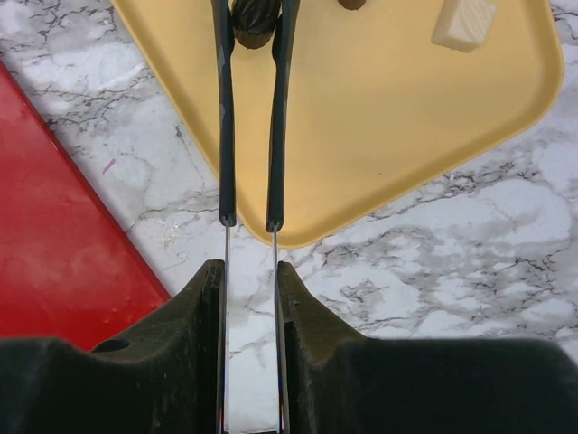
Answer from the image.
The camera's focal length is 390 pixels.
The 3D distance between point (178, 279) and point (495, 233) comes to 23.3 cm.
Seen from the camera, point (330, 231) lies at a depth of 26.3 cm.
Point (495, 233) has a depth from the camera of 29.5 cm.
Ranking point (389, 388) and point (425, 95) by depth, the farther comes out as point (425, 95).
